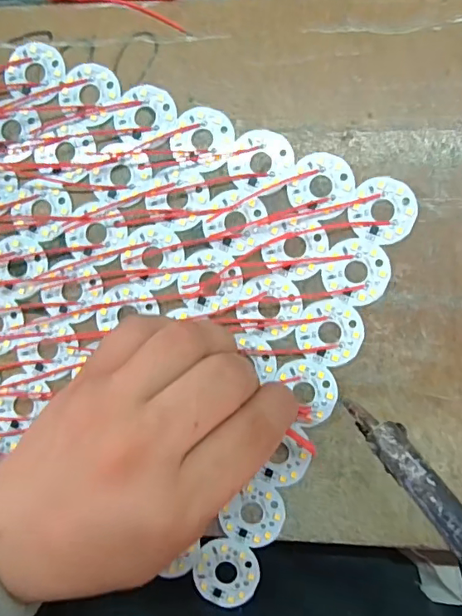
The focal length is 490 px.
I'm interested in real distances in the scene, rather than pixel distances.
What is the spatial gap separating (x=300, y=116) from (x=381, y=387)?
13.3 centimetres

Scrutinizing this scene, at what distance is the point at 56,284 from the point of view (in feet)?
0.804

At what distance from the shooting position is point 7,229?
0.818 ft

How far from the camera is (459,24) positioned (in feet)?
0.752

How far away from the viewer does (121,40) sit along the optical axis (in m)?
0.250

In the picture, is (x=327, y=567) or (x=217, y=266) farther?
(x=327, y=567)

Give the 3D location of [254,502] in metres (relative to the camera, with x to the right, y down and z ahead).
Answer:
(0.011, 0.092, 0.228)

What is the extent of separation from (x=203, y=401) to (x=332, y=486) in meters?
0.093

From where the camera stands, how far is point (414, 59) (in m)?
0.230

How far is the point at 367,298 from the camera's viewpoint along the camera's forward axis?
22.8cm

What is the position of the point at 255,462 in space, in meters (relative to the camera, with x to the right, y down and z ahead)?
(0.009, 0.056, 0.177)

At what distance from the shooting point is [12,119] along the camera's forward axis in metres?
0.253

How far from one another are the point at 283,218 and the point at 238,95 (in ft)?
0.209

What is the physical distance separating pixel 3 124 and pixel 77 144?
4.1 centimetres

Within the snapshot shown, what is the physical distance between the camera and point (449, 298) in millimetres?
225

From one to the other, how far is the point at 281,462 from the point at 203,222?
119 mm

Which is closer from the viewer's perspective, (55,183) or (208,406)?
(208,406)

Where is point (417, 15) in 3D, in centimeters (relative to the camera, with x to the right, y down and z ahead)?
(8.7, -13.5, 23.2)

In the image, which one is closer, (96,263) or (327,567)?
(96,263)

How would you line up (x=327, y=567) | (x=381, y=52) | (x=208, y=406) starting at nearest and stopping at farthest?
(x=208, y=406) < (x=381, y=52) < (x=327, y=567)

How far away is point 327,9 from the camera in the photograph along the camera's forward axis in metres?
0.236

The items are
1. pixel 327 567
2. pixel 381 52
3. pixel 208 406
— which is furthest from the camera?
pixel 327 567

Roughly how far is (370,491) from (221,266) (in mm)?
127
